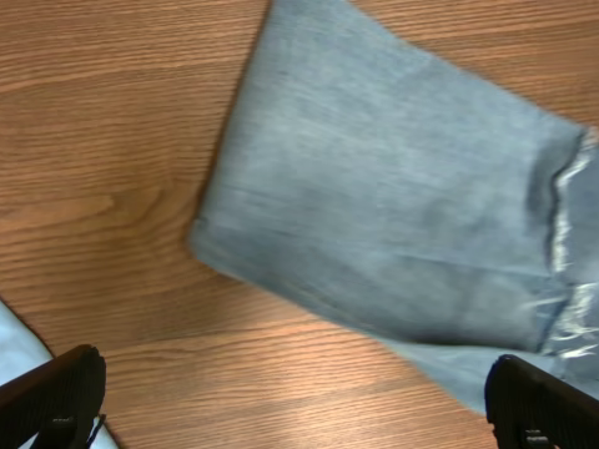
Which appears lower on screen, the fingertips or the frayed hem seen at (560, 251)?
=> the fingertips
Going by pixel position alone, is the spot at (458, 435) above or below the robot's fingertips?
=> below
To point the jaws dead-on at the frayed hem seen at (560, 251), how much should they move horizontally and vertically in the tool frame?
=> 0.240 m right, then 0.110 m down
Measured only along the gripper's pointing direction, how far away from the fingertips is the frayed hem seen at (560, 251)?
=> roughly 0.249 m
